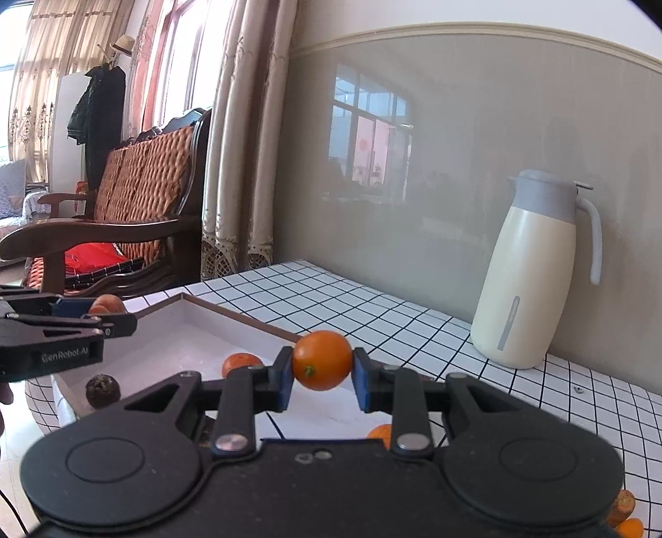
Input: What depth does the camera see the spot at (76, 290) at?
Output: It's roughly 66cm from the lens.
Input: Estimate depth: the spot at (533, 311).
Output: It's 33cm away.
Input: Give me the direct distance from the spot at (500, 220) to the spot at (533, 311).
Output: Straight line: 18cm.
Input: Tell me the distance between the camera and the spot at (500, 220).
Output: I'd estimate 45cm.
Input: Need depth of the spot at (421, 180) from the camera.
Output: About 53cm from the camera.
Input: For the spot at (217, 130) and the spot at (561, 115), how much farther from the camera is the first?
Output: Just about 32cm.
